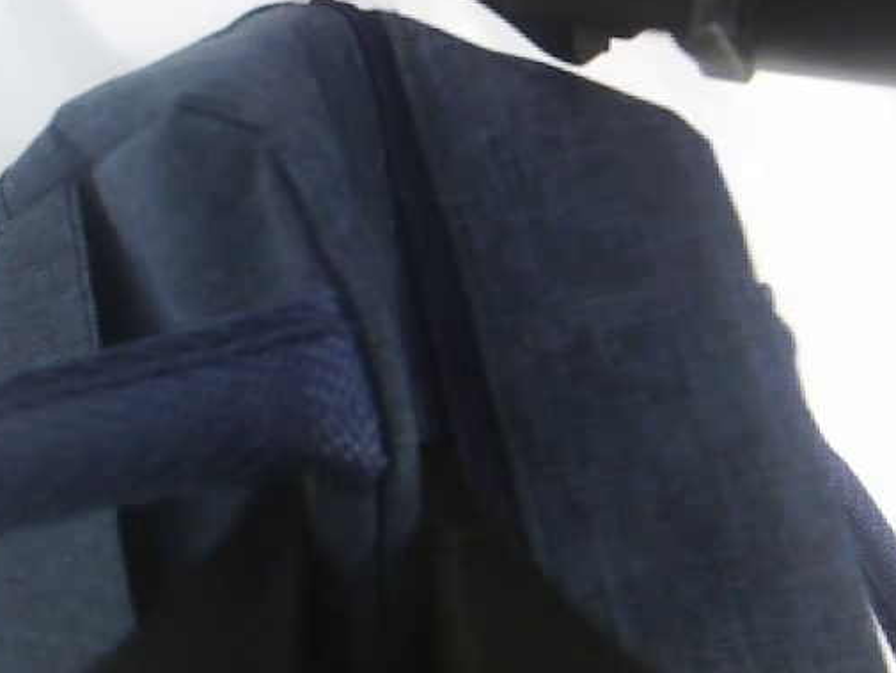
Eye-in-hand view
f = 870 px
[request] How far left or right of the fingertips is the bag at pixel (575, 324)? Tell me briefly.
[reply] Something like 2.5 cm right.
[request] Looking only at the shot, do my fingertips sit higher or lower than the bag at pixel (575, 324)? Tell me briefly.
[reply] In the shot, the fingertips appear lower than the bag at pixel (575, 324).
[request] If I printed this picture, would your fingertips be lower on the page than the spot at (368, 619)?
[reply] No.
